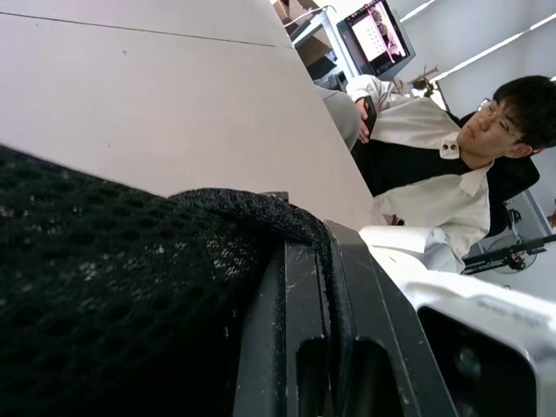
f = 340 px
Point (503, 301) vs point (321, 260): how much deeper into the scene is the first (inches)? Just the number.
1.4
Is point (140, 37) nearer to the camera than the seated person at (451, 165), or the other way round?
point (140, 37)
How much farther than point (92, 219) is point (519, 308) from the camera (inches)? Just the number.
1.6
